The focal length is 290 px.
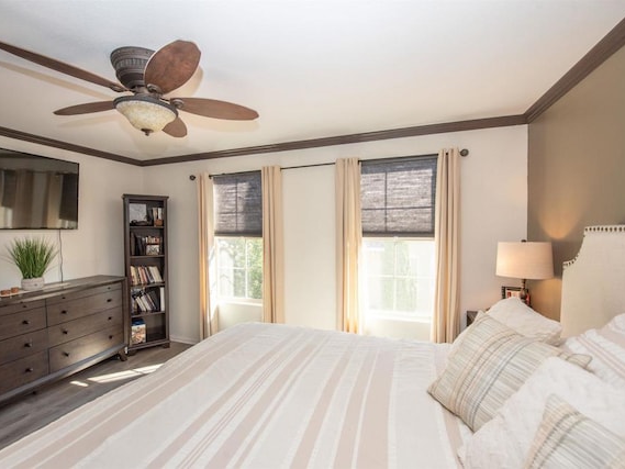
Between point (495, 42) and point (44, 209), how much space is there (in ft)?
13.3

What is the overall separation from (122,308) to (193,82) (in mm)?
2695

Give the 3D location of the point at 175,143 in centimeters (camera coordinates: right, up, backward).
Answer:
(-155, 102, -321)

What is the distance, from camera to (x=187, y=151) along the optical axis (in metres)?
3.58

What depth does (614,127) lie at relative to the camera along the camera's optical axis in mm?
1579

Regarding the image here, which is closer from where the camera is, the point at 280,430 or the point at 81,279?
the point at 280,430

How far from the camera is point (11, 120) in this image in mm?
2476

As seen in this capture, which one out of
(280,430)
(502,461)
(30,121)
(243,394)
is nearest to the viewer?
(502,461)

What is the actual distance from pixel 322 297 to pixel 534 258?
193cm

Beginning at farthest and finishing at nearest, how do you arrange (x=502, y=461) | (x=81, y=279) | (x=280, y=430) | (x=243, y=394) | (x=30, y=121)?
1. (x=81, y=279)
2. (x=30, y=121)
3. (x=243, y=394)
4. (x=280, y=430)
5. (x=502, y=461)

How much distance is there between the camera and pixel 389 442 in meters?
1.04

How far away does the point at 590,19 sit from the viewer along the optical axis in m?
1.42

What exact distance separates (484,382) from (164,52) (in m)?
1.79

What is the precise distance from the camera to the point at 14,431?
2.08m

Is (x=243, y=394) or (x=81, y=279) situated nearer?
(x=243, y=394)

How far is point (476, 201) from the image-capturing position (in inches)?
109

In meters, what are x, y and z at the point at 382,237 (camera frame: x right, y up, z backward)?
(0.72, -0.03, -3.01)

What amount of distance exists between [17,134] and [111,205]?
114 centimetres

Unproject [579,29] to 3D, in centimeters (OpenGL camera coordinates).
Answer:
(135, 104, -150)

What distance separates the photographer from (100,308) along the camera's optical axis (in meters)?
3.02

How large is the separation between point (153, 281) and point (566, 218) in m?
4.18

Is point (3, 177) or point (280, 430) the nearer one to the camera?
point (280, 430)

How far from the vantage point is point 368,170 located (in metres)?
3.04
